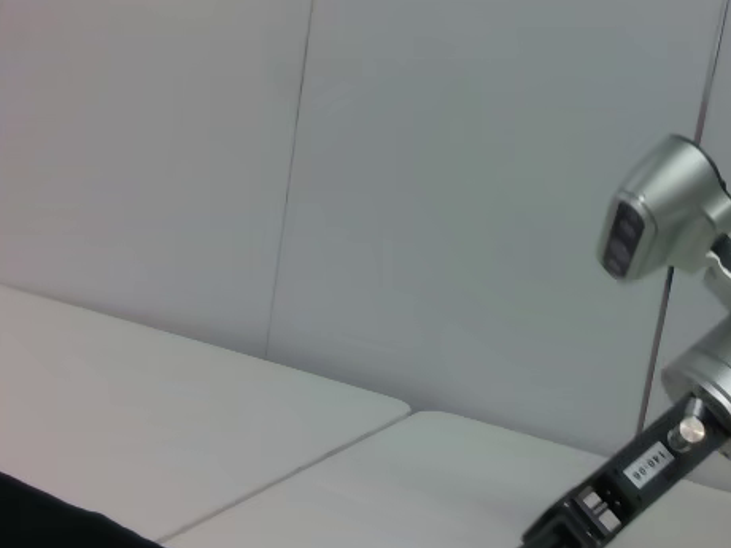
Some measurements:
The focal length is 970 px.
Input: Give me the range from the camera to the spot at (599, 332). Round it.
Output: 34 in.
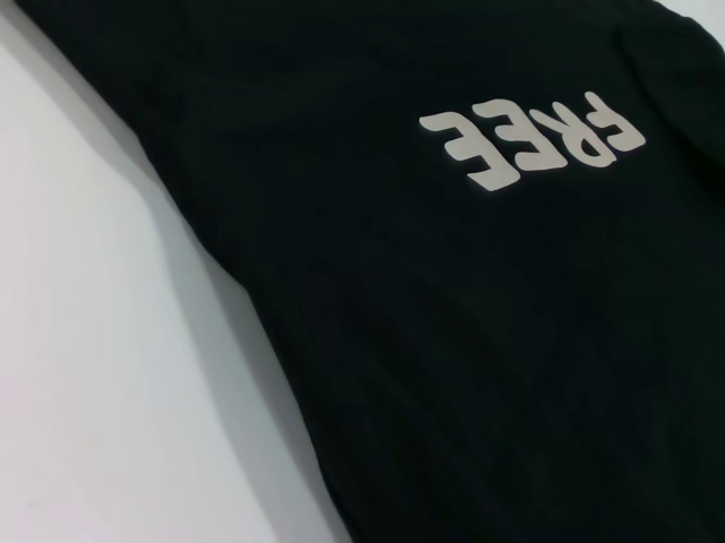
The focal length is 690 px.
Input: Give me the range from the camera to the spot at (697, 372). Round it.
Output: 12 in.
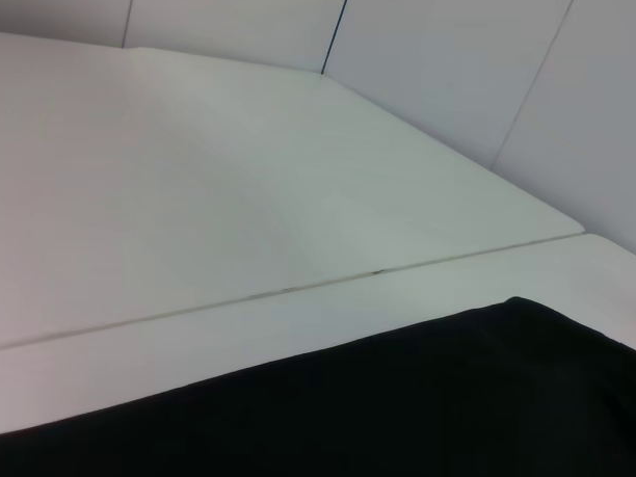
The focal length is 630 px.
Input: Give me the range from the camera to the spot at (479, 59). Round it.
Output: 40 in.
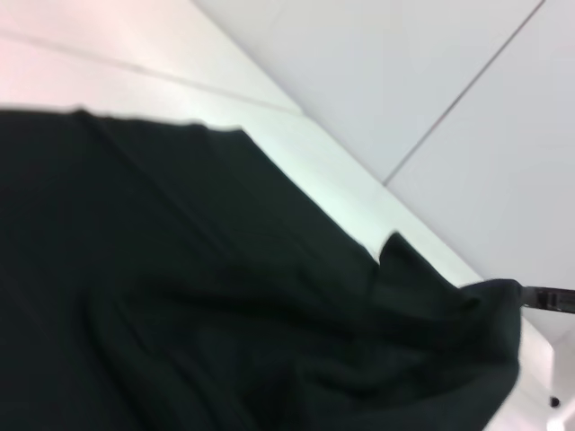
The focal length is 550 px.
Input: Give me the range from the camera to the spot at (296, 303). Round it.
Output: 17 in.
